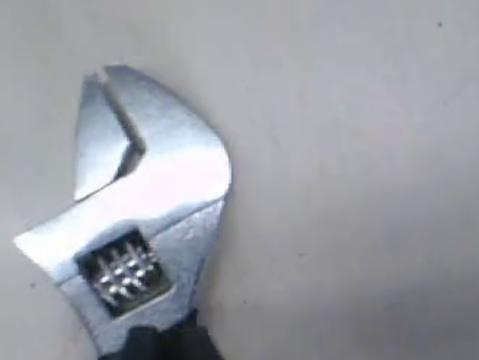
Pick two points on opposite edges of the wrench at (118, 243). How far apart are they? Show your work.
Physical size ≈ 5.3 cm
Endpoints: (84, 323), (181, 99)
Size in the image = sqrt((181 - 84)^2 + (323 - 99)^2) = 244 px
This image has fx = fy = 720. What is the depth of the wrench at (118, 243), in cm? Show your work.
Depth = focal length * physical size / size in the image = 720 * 5.3 / 244 = 15.6 cm
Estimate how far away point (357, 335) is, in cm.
15.8
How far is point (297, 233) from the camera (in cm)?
16.0
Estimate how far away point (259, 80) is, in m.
0.161
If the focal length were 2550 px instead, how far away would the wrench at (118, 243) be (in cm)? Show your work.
Depth = focal length * physical size / size in the image = 2550 * 5.3 / 244 = 55.4 cm
